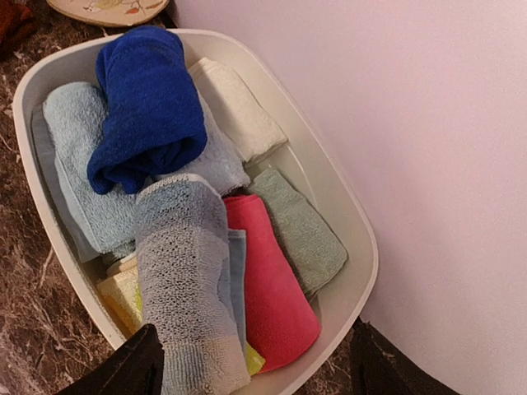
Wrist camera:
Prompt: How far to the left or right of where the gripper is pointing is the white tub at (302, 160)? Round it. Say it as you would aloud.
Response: five centimetres right

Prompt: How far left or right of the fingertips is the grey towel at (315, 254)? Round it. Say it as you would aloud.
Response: six centimetres right

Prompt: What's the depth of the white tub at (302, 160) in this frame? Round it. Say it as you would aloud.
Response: thirty-two centimetres

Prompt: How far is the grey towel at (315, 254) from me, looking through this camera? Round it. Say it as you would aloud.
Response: twenty-eight centimetres

